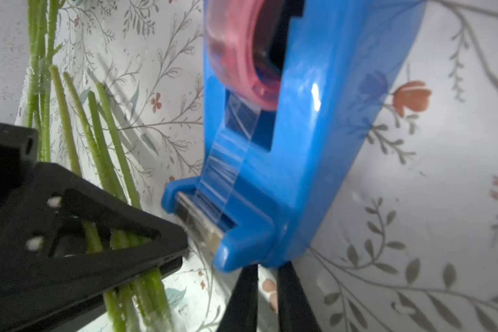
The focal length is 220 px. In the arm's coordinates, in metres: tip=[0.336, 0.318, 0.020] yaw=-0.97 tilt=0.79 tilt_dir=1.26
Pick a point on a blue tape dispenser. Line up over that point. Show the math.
Blue tape dispenser: pixel (313, 25)
Spot straight below the gripper: (277, 267)
Error right in the image ≈ 0.037 m
Error up in the image ≈ 0.072 m
Image right, in the arm's axes = (cos(yaw), sin(yaw)) = (cos(-0.97), sin(-0.97)) = (0.565, -0.825)
Image up, in the arm's axes = (-sin(yaw), cos(yaw)) = (0.825, 0.565)
Move = error right × image right + error up × image up = 0.037 × (0.565, -0.825) + 0.072 × (0.825, 0.565) = (0.080, 0.010) m
New position = tip + move = (0.336, 0.318) + (0.080, 0.010) = (0.416, 0.328) m
Distance to move = √(0.080² + 0.010²) = 0.081 m
Lined up before the move (within 0.02 m)? 0.081 ≥ 0.02, so no
